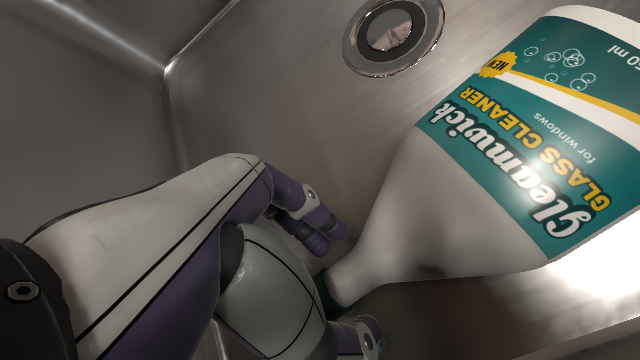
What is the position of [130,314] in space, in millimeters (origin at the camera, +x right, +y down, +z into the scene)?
(-33, 24, 50)

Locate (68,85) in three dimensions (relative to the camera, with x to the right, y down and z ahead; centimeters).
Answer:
(-24.5, -9.2, 27.5)

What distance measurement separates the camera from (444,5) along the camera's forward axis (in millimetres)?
235

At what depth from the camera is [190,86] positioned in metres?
0.370

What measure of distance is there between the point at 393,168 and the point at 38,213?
247 millimetres

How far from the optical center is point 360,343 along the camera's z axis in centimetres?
11.6

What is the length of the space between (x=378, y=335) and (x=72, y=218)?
0.130 m

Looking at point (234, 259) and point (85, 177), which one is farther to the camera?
point (85, 177)

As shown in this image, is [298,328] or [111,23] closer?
[298,328]

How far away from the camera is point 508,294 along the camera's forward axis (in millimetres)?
172

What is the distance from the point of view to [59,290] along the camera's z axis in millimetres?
46

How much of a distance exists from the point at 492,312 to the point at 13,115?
0.372 metres

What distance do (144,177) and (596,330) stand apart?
0.365 meters

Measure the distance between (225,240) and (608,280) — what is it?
202mm

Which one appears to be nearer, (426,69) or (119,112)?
(426,69)

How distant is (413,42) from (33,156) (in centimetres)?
31.5

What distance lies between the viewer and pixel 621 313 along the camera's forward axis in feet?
0.488

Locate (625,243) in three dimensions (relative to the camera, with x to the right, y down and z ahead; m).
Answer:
(0.167, 0.035, 0.154)

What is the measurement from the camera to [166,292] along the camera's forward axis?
56mm

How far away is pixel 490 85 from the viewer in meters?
0.152

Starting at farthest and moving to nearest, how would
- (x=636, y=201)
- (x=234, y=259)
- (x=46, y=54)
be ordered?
(x=46, y=54), (x=636, y=201), (x=234, y=259)

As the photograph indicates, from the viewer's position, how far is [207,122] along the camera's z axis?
0.338 metres

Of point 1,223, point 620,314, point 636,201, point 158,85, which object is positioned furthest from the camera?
point 158,85
